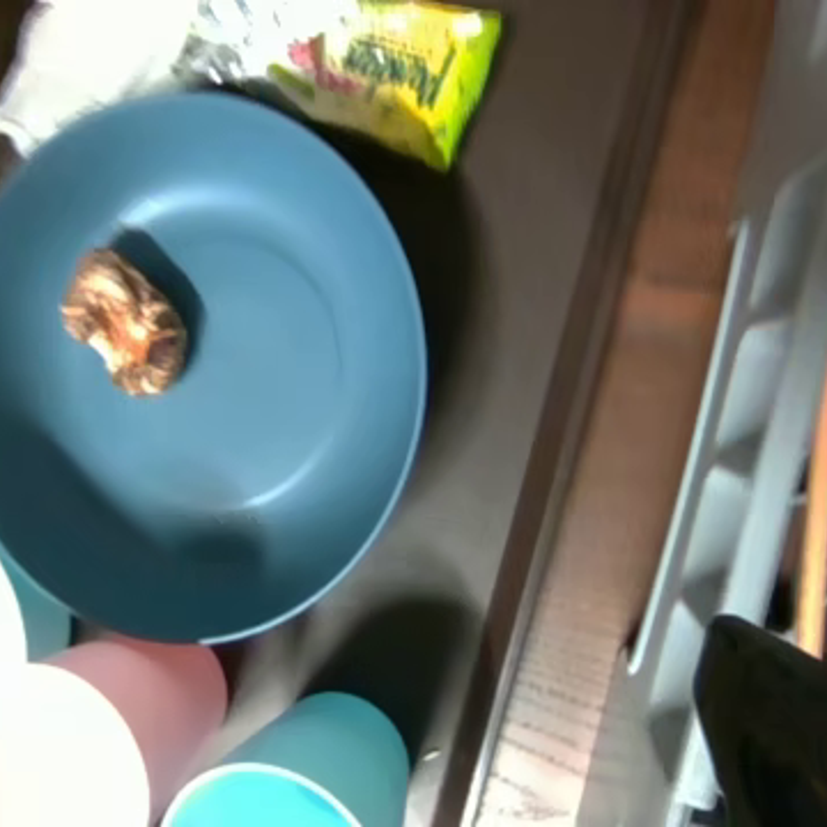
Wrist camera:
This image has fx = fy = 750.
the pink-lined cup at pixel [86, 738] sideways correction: Left by 3 inches
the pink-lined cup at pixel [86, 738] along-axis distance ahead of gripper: 4 inches
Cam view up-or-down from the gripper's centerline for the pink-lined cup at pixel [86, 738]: Down
